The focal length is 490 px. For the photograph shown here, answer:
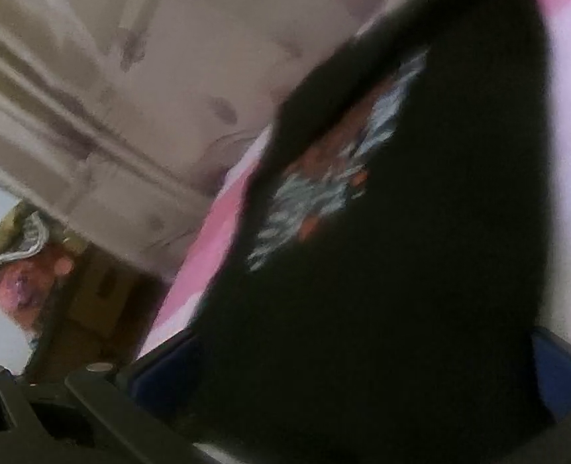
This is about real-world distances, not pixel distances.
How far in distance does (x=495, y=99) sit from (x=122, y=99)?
87.5 cm

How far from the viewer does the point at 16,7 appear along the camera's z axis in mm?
834

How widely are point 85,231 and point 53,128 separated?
1.272ft

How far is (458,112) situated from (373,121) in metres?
0.122

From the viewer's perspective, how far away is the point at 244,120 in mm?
947

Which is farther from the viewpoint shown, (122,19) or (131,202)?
(131,202)

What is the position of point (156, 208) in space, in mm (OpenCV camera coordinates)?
(-331, -58, 1227)

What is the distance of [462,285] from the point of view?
0.551 ft

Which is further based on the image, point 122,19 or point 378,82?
point 122,19

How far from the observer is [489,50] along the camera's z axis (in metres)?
0.265

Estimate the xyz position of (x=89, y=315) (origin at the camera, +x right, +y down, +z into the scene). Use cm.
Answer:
(-55.6, 23.3, 129.6)

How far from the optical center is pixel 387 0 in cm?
63.2

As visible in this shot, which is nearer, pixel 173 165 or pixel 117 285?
pixel 173 165

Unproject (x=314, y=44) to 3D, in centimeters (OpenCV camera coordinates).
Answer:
(3.9, -29.4, 73.4)

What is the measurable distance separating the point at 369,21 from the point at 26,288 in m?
1.227

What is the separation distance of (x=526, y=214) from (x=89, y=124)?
1005 millimetres

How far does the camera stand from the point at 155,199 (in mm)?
1169

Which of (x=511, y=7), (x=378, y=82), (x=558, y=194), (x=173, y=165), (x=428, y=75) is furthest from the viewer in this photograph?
(x=173, y=165)

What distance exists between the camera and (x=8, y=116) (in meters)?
1.124

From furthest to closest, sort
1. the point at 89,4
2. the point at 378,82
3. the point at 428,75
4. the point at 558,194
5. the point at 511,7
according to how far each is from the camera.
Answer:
the point at 89,4, the point at 378,82, the point at 428,75, the point at 511,7, the point at 558,194

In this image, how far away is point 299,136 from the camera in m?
0.551

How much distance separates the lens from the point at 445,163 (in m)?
0.240

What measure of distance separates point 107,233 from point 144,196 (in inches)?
10.07
